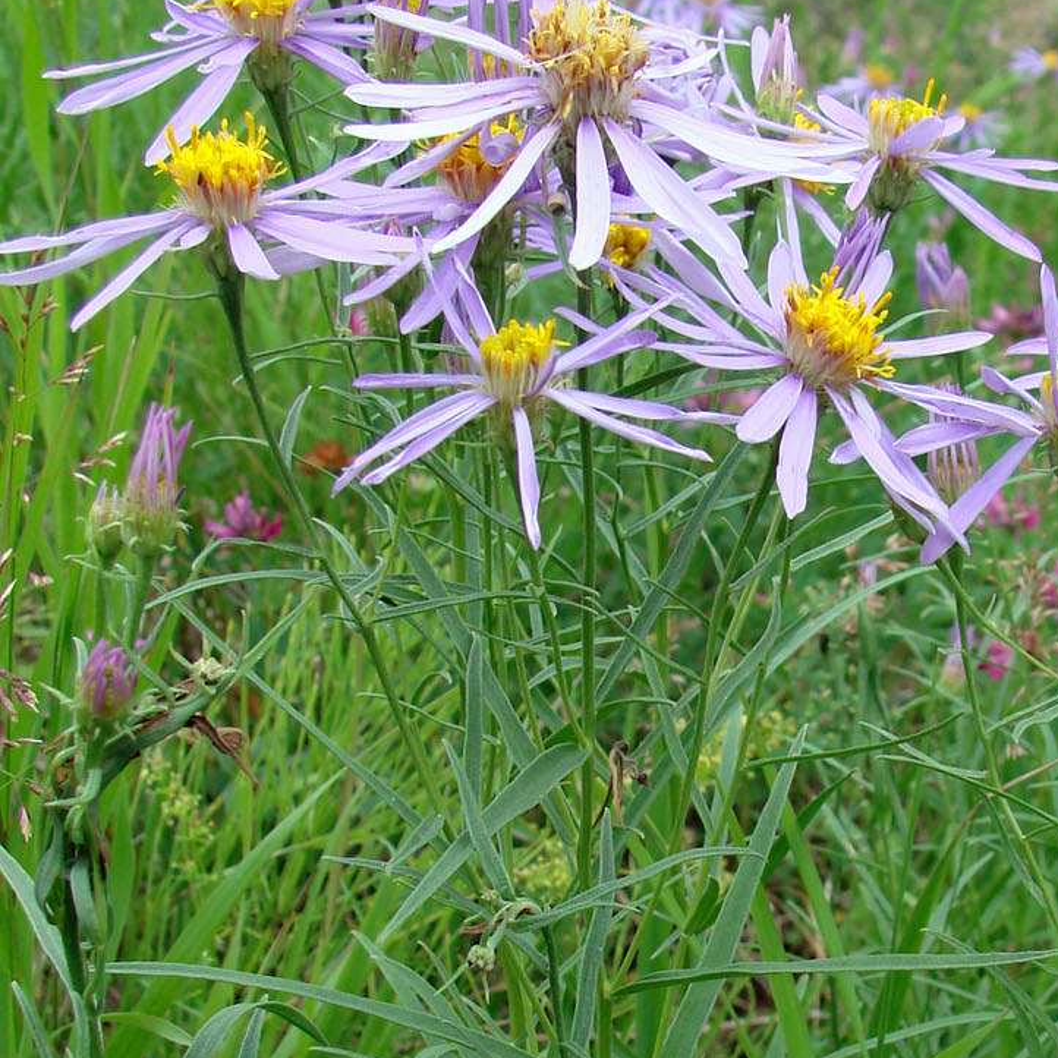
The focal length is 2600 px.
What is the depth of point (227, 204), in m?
0.25
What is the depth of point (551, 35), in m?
0.25
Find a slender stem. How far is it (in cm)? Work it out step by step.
Position in the image: (317, 537)
Endpoints: (217, 286), (444, 815)
Apparent span = √((444 − 217)² + (815 − 286)²) = 576 px
True span ≈ 5.6 cm
Distance = focal length × true span ÷ apparent span = 2600 × 5.6 ÷ 576 = 25.3 cm
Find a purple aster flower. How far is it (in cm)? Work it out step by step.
Position in the image: (588, 119)
Endpoints: (356, 87), (783, 167)
Apparent span = √((783 − 356)² + (167 − 87)²) = 434 px
True span ≈ 4.2 cm
Distance = focal length × true span ÷ apparent span = 2600 × 4.2 ÷ 434 = 25.2 cm
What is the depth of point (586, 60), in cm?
25.0
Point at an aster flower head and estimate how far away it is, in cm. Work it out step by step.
Position in the image: (513, 396)
Endpoints: (362, 387), (677, 408)
Apparent span = √((677 − 362)² + (408 − 387)²) = 316 px
True span ≈ 3.0 cm
Distance = focal length × true span ÷ apparent span = 2600 × 3.0 ÷ 316 = 24.7 cm
